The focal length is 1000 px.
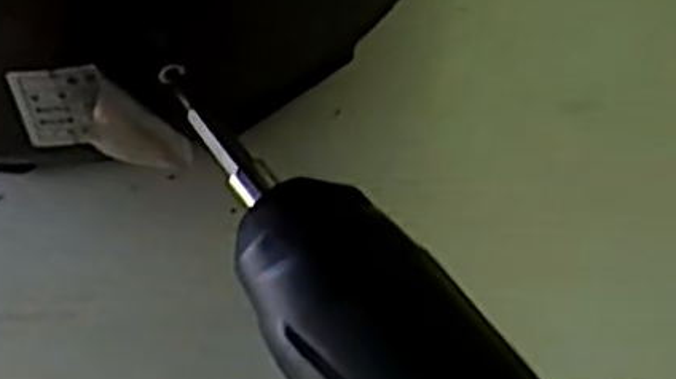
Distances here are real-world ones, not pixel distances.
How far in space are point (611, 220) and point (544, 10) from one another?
0.292ft

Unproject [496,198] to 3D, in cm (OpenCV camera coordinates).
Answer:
(5.0, 0.3, 31.5)

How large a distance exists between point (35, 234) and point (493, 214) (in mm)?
140

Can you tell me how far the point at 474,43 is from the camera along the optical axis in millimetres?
348

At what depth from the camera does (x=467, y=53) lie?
1.135 ft

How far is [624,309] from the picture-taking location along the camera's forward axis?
29.3 cm

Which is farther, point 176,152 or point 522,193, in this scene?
point 522,193

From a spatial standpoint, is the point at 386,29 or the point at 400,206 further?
the point at 386,29

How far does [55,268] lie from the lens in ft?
0.998

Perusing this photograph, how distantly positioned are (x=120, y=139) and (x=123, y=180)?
2.32 inches

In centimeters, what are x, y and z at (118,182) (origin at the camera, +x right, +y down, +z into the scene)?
(-6.9, -0.2, 32.0)

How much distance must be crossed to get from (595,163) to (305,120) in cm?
9.6

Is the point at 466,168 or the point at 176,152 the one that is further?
the point at 466,168

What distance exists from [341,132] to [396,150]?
0.75 inches

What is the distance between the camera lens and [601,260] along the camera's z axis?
0.994ft

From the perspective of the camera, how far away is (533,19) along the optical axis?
35.4 centimetres

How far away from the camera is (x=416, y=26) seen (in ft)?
1.155

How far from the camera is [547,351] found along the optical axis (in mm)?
285

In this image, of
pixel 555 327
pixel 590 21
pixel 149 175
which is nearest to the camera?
pixel 555 327

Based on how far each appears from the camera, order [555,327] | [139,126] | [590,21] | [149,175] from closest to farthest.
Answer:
1. [139,126]
2. [555,327]
3. [149,175]
4. [590,21]

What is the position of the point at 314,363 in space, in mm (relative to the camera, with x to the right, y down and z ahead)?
(-5, 37, 214)

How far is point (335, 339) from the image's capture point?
21.3 centimetres

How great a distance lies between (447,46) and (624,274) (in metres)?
0.102
